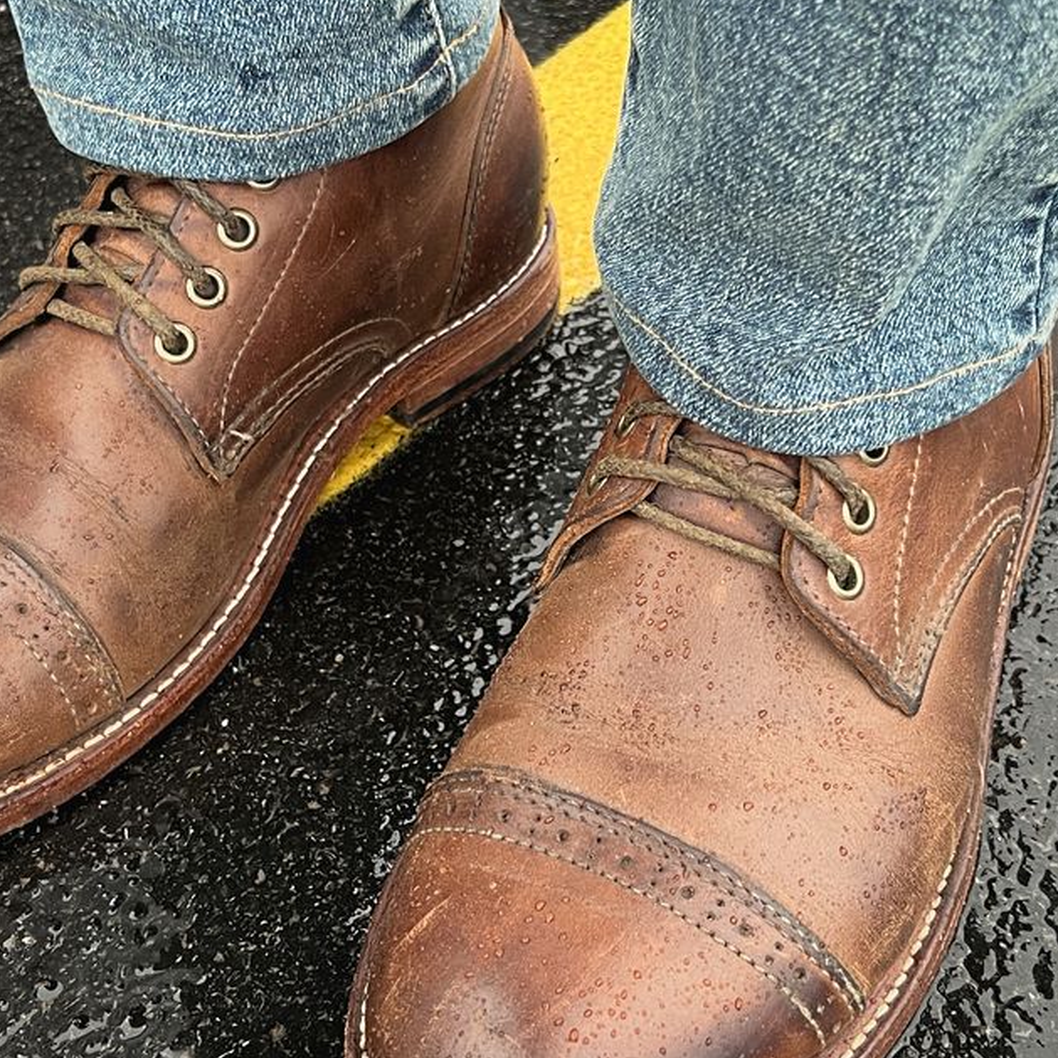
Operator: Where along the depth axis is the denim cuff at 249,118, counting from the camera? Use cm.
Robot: Approximately 70.3 centimetres.
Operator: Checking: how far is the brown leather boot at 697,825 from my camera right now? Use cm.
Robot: 62.5 centimetres.
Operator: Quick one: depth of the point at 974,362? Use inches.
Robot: Roughly 25.2 inches.
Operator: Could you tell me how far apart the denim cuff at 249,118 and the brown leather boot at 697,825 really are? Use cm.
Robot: 22.8 centimetres or so.
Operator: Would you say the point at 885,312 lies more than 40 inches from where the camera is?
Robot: No
